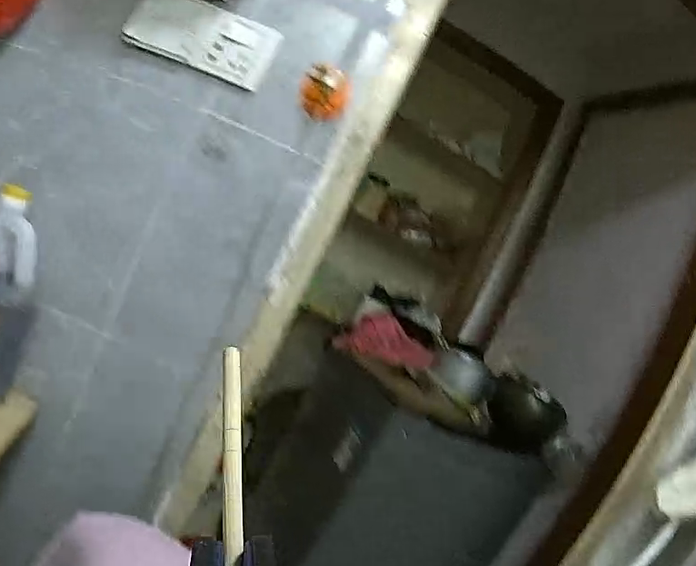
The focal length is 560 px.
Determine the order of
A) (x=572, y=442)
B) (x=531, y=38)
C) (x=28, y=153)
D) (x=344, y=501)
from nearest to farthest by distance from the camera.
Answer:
(x=28, y=153), (x=344, y=501), (x=572, y=442), (x=531, y=38)

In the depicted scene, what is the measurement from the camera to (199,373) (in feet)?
2.197

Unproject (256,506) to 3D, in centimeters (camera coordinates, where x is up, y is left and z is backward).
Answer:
(-65.5, 25.9, -153.4)

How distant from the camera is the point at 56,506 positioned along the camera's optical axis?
0.638m

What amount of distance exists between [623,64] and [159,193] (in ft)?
5.768

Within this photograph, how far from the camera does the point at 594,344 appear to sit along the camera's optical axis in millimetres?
1384

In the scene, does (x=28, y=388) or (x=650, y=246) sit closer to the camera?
(x=28, y=388)

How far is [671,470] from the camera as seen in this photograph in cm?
85.2

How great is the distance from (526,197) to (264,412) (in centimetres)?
125.2

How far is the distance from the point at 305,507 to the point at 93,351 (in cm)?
79.2

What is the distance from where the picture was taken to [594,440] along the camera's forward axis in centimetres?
119.6

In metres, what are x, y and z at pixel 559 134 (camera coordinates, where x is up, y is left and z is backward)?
(0.607, -0.840, -2.044)

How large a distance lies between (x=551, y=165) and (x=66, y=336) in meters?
1.863

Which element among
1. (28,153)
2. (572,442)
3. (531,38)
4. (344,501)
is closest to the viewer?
(28,153)

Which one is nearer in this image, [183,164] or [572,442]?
[183,164]

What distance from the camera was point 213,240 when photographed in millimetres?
653

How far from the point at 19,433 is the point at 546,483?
1180 mm

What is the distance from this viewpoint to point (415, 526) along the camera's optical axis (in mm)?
1170

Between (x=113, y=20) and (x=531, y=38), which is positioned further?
(x=531, y=38)

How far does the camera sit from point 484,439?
4.013ft

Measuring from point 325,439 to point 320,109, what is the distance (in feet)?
2.948

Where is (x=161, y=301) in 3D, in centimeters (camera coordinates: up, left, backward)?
(-1.8, 22.3, -64.6)

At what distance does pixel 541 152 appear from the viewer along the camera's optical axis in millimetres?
2058
